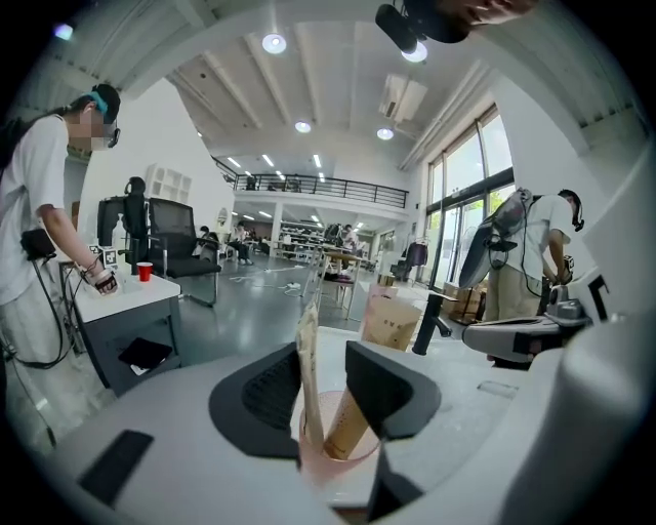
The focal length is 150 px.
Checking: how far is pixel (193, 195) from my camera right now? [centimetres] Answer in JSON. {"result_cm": 268.2}
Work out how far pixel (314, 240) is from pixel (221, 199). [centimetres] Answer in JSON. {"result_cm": 347.5}
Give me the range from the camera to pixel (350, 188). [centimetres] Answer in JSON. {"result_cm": 556.2}
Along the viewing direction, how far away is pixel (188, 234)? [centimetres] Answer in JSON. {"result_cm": 118.4}
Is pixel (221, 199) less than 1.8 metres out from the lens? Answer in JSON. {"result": false}
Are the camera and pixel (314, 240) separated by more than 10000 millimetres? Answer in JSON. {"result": false}
